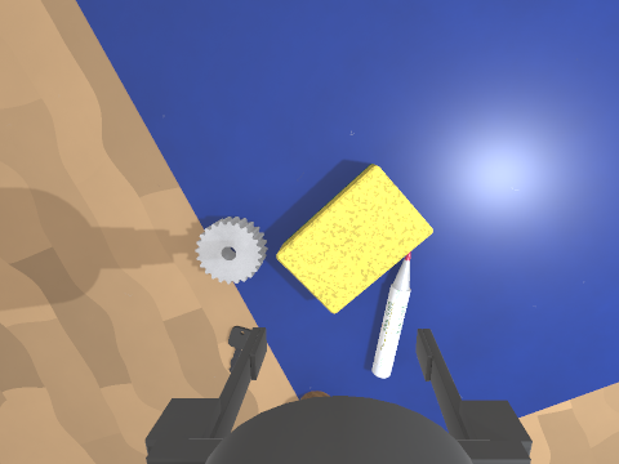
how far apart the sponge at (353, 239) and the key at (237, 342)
Roughly 16.2 cm
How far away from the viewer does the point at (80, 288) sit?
Roughly 34.2 cm
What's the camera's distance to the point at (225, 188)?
Roughly 30.4 cm
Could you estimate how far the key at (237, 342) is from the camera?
Roughly 33.8 cm
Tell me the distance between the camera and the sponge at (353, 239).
Roughly 26.5 cm
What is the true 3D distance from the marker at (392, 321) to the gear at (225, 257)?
Roughly 15.9 cm
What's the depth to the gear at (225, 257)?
Roughly 29.9 cm
